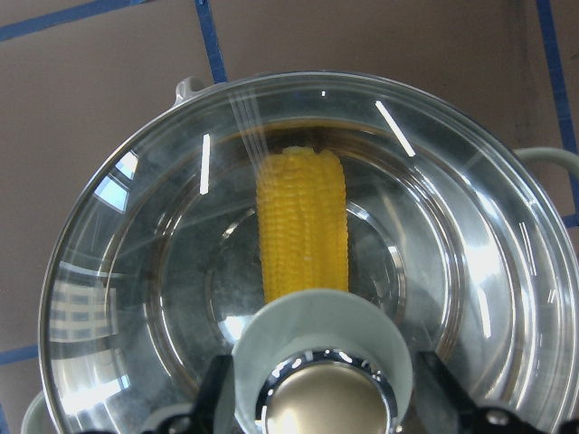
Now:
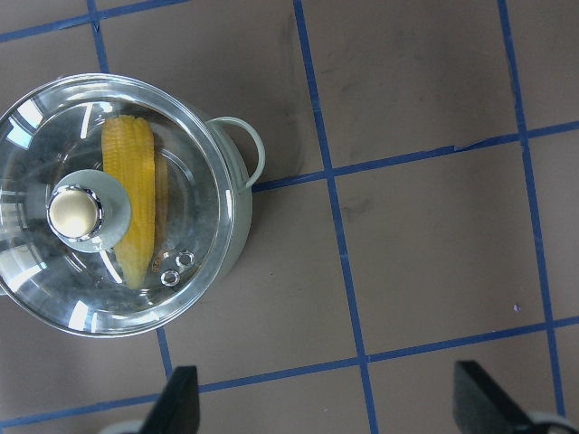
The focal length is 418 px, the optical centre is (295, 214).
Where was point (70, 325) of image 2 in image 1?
out of view
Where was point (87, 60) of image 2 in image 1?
[189, 51]
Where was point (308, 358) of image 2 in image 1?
out of view
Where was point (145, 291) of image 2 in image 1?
out of view
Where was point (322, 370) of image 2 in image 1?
out of view
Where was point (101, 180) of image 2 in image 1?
[350, 312]
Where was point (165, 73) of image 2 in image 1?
[317, 69]
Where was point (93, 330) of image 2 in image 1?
out of view
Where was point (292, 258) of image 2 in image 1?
hidden
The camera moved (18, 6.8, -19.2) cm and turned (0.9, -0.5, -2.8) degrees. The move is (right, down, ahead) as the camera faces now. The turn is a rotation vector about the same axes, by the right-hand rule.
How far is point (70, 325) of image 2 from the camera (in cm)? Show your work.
Same point in image 1: out of view, so can't triangulate
Depth by eye ≈ 38.9 cm
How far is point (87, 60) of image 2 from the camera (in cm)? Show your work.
Same point in image 1: (189, 51)
Lens distortion: small
Without the rotation = (189, 51) rotated by (-0.9, 0.5, 2.8) degrees = (201, 54)
Parallax in x = 201 − 87 = 114 px
Pixels from centre = 201 − 295 = -94 px
Depth = (focal length × move right − pixels from centre × move ahead) / parallax = (418 × 18 − (-94) × (-19.2)) / 114 = (7524 − 1804.8) / 114 = 5719.2 / 114 = 50.2 cm
